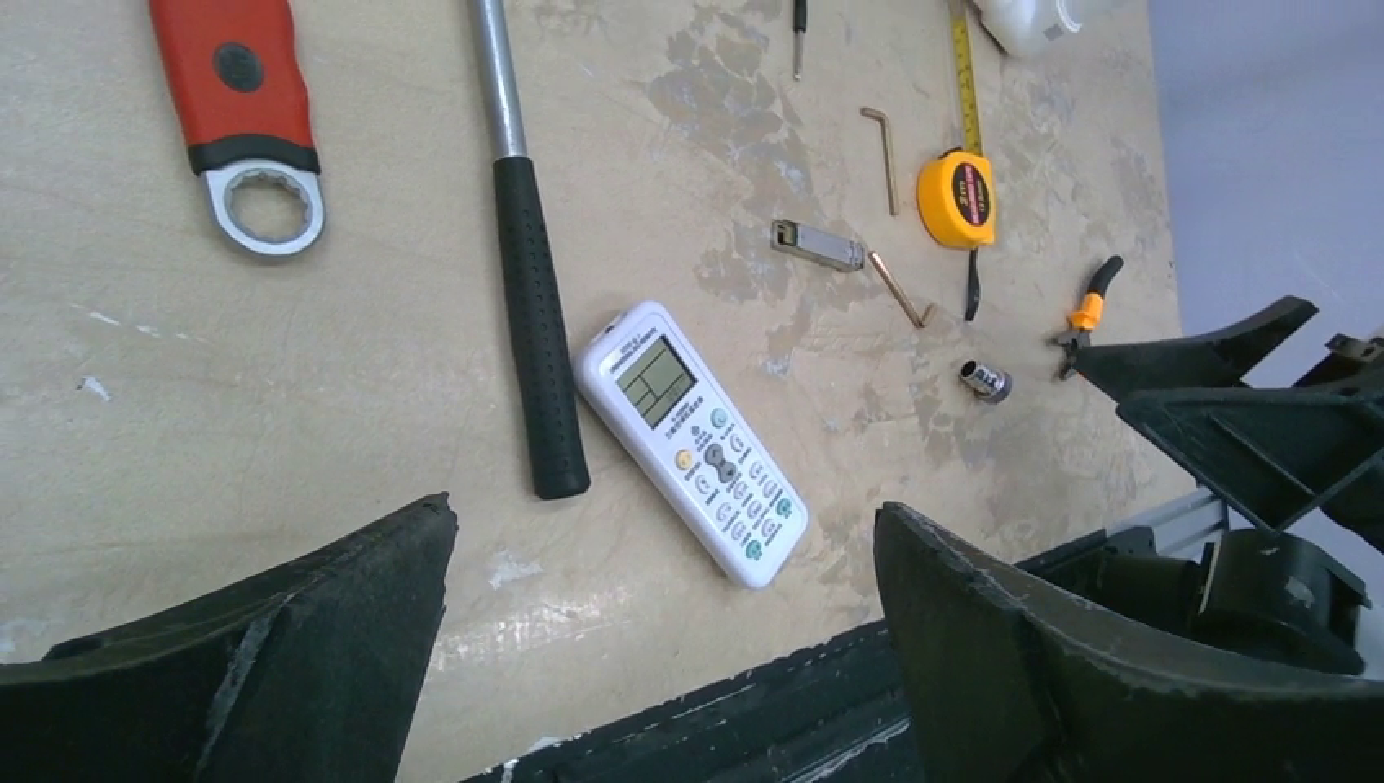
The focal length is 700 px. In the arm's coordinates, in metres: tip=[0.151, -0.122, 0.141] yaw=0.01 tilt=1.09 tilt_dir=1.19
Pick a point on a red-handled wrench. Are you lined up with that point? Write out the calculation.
Red-handled wrench: pixel (237, 88)
Spot straight below the gripper: (465, 498)
Gap right in the picture ≈ -0.080 m
Gap up in the picture ≈ 0.120 m
Picture right, in the arm's axes = (cos(yaw), sin(yaw)) = (cos(0.01), sin(0.01)) = (1.000, 0.010)
Picture up, in the arm's axes = (-sin(yaw), cos(yaw)) = (-0.010, 1.000)
Move = gap right * picture right + gap up * picture up = -0.080 * (1.000, 0.010) + 0.120 * (-0.010, 1.000) = (-0.081, 0.119) m
Goal = tip + move = (0.151, -0.122) + (-0.081, 0.119) = (0.070, -0.003) m
Distance to move = sqrt((-0.081)^2 + 0.119^2) = 0.144 m
Lined up (within 0.02 m)? 0.144 >= 0.02, so no
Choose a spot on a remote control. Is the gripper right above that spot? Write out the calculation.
Remote control: pixel (655, 395)
Spot straight below the gripper: (465, 498)
Gap right in the picture ≈ 0.066 m
Gap up in the picture ≈ 0.040 m
Picture right, in the arm's axes = (cos(yaw), sin(yaw)) = (cos(0.01), sin(0.01)) = (1.000, 0.010)
Picture up, in the arm's axes = (-sin(yaw), cos(yaw)) = (-0.010, 1.000)
Move = gap right * picture right + gap up * picture up = 0.066 * (1.000, 0.010) + 0.040 * (-0.010, 1.000) = (0.066, 0.041) m
Goal = tip + move = (0.151, -0.122) + (0.066, 0.041) = (0.217, -0.081) m
Distance to move = sqrt(0.066^2 + 0.041^2) = 0.078 m
Lined up (within 0.02 m)? 0.078 >= 0.02, so no
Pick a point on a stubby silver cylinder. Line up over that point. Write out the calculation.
Stubby silver cylinder: pixel (988, 379)
Spot straight below the gripper: (465, 498)
Gap right in the picture ≈ 0.318 m
Gap up in the picture ≈ 0.071 m
Picture right, in the arm's axes = (cos(yaw), sin(yaw)) = (cos(0.01), sin(0.01)) = (1.000, 0.010)
Picture up, in the arm's axes = (-sin(yaw), cos(yaw)) = (-0.010, 1.000)
Move = gap right * picture right + gap up * picture up = 0.318 * (1.000, 0.010) + 0.071 * (-0.010, 1.000) = (0.317, 0.074) m
Goal = tip + move = (0.151, -0.122) + (0.317, 0.074) = (0.468, -0.048) m
Distance to move = sqrt(0.317^2 + 0.074^2) = 0.326 m
Lined up to begin with (within 0.02 m)? 0.326 >= 0.02, so no
